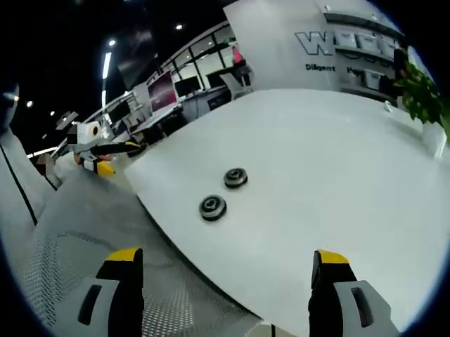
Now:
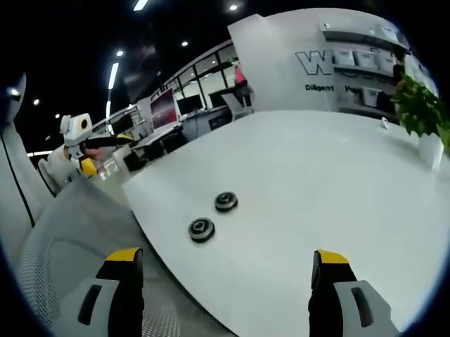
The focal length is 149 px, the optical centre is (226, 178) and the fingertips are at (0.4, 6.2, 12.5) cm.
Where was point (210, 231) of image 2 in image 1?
[221, 209]
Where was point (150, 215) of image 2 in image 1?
[156, 198]
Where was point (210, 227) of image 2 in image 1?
[222, 205]
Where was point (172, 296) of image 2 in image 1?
[184, 280]
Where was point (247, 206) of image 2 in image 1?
[257, 183]
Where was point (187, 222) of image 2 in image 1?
[197, 200]
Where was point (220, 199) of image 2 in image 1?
[230, 175]
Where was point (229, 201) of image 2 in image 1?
[239, 177]
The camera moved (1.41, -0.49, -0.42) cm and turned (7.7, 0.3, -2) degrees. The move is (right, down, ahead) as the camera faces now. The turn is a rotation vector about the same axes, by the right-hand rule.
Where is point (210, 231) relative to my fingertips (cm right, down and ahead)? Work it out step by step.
In image 1: (221, 209)
Lens distortion: small
Corrected for the turn = (221, 209) rotated by (-7.7, -0.3, 2) degrees = (219, 230)
Disparity in x = 219 - 210 = 9 px, too small to triangulate
Depth by eye ~ 21.5 cm
Right of the camera ~ -2.6 cm
Down from the camera ~ 8.0 cm
From the fingertips = (right, down, depth) - fingertips = (-2.6, 8.0, 21.5) - (0.4, 6.2, 12.5) = (-3.0, 1.8, 9.0) cm
Would closing now pinch that exact spot? no
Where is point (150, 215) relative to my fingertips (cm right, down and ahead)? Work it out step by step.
In image 1: (156, 198)
Lens distortion: too large to triangulate
Depth by eye ~ 31.3 cm
Right of the camera ~ -18.3 cm
Down from the camera ~ 8.7 cm
From the fingertips = (right, down, depth) - fingertips = (-18.3, 8.7, 31.3) - (0.4, 6.2, 12.5) = (-18.7, 2.5, 18.8) cm
Would closing now pinch that exact spot? no
